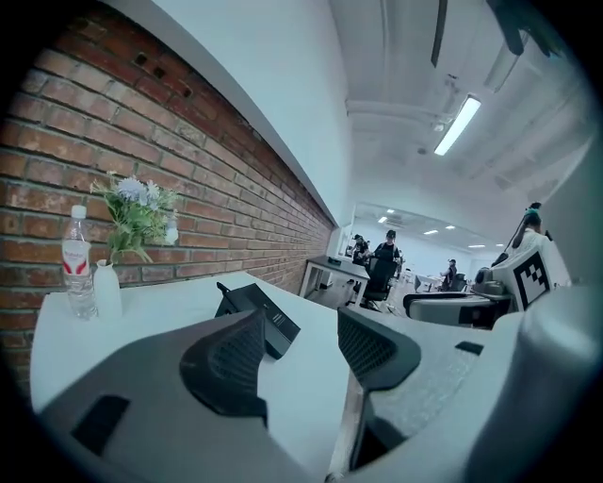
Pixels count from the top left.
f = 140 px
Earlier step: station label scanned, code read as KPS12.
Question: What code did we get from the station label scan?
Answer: It was KPS12.

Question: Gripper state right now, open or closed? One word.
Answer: Open

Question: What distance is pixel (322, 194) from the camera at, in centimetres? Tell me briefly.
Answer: 133 centimetres from the camera.

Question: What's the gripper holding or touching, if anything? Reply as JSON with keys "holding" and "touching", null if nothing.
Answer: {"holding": null, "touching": null}

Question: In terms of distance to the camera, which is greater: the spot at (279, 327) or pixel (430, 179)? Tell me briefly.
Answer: Probably pixel (430, 179).

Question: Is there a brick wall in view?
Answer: Yes, a brick wall runs along the left side.

